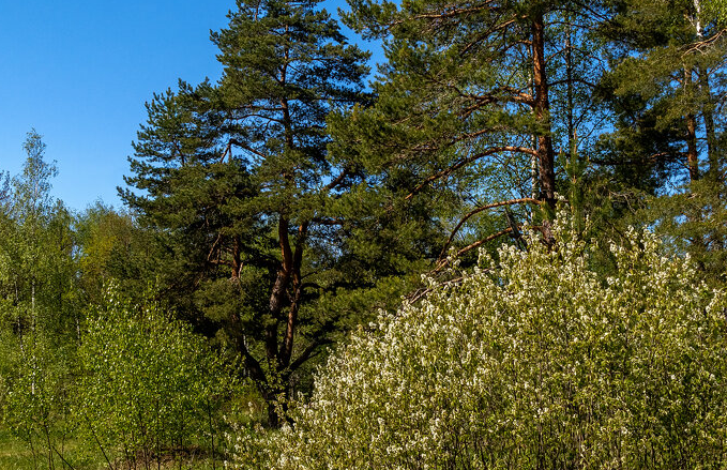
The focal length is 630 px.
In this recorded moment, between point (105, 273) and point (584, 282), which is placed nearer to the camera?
point (584, 282)

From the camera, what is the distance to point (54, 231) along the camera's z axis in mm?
29398

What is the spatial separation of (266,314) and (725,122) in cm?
1411

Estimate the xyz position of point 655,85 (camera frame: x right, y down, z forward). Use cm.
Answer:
(668, -340, 1447)

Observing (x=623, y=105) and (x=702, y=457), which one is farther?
(x=623, y=105)

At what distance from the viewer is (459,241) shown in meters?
17.6

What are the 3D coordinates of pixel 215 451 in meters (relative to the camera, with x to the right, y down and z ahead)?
(-3.03, 4.46, 12.82)

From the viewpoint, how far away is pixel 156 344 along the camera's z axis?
36.5 ft

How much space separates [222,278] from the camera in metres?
20.7

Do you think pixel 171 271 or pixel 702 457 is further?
pixel 171 271

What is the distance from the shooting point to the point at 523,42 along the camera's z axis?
13890 mm

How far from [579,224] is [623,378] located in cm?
577

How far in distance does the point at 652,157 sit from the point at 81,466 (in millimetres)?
17904

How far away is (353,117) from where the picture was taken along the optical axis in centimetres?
1372

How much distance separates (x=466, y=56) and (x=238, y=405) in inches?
347

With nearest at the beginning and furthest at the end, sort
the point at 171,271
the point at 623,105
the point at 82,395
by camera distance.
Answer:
the point at 82,395, the point at 623,105, the point at 171,271

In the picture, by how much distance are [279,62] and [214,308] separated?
312 inches

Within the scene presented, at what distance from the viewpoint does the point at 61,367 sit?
59.3 ft

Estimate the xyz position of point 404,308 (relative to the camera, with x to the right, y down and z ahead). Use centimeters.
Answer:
(40, 72, 604)

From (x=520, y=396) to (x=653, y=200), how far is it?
9.71m

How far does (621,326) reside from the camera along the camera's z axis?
5022 millimetres

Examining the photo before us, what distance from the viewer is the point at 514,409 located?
478 centimetres

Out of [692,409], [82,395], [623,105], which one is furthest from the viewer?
[623,105]
